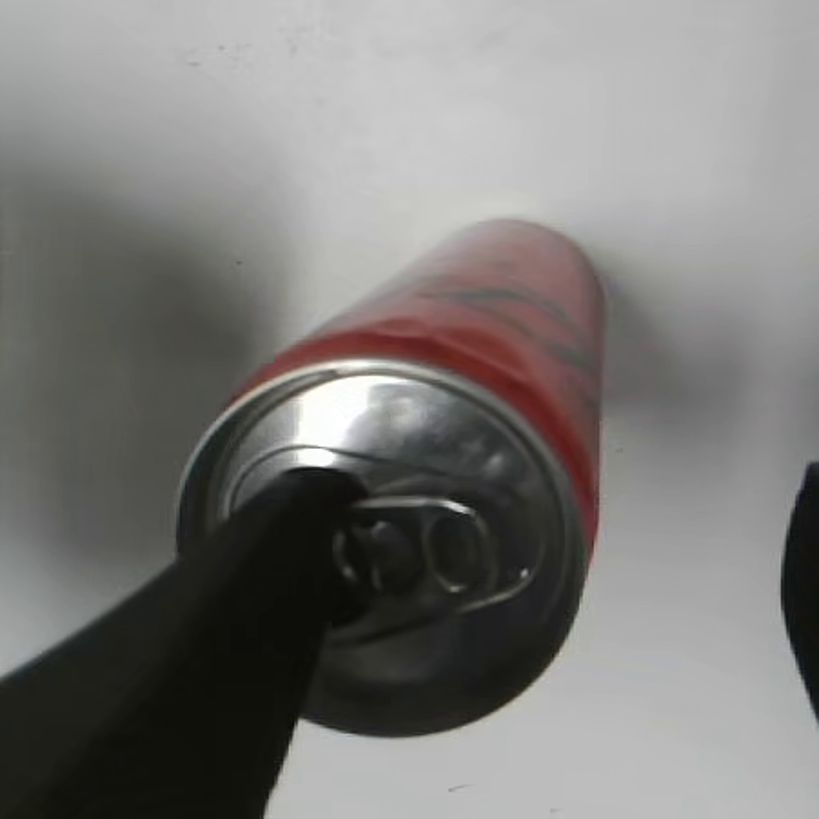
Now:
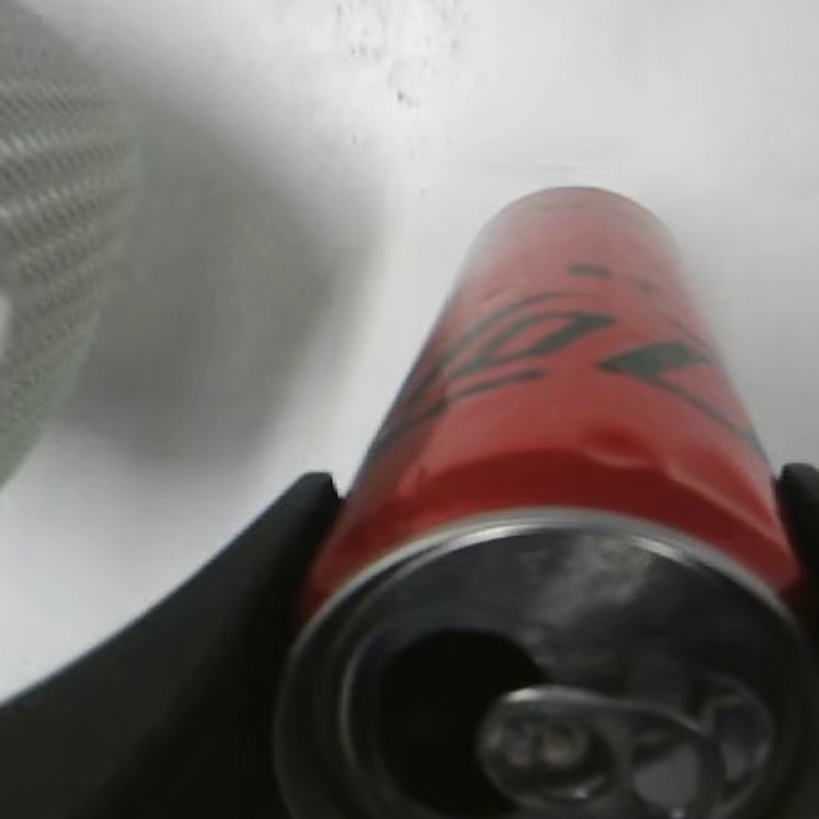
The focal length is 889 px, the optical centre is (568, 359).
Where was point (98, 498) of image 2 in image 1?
out of view
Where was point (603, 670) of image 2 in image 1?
moved
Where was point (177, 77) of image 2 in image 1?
out of view
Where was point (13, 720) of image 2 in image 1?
on the gripper
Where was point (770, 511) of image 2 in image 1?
on the gripper
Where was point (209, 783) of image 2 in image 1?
on the gripper
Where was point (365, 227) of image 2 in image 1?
[205, 94]
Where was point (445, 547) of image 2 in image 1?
moved
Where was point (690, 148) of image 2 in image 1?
out of view
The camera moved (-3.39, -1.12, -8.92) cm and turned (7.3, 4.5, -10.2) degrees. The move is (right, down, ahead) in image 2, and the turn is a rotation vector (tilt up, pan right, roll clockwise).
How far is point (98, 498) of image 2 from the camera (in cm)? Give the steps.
In image 1: out of view, so can't triangulate
Estimated depth ≈ 36.1 cm
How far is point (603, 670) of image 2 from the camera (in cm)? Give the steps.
In image 1: it moved, so can't triangulate
Estimated depth ≈ 8.3 cm
